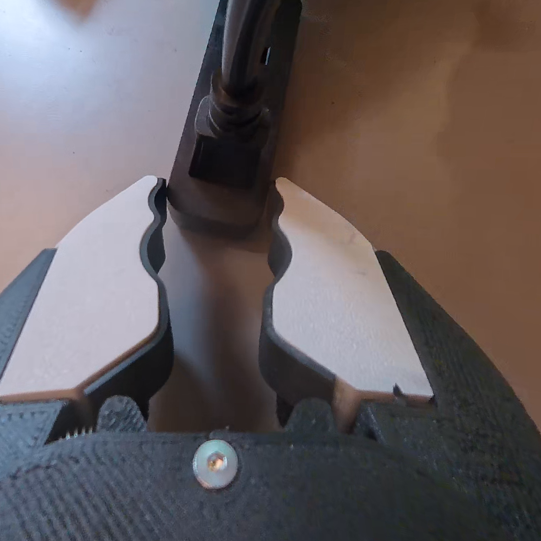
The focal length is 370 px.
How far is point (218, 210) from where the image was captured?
131mm

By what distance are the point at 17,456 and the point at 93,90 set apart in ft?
0.533

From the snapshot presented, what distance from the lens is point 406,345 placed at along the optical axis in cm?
7.8

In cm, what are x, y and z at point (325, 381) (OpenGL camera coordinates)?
(0.9, -1.8, -7.1)

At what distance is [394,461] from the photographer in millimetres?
58

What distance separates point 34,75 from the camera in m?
0.155

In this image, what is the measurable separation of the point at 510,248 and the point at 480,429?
140 mm

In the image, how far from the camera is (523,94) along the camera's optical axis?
0.199m

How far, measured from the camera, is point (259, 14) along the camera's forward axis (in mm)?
64

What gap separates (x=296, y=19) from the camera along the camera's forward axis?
15.7 cm

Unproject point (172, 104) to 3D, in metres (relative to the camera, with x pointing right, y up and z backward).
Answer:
(-0.048, 0.081, -0.166)

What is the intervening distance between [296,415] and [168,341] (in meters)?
0.028

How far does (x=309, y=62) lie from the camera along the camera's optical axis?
0.182 meters

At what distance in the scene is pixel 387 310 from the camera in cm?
8.4

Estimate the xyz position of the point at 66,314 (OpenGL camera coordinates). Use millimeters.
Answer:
(-42, -8, -73)
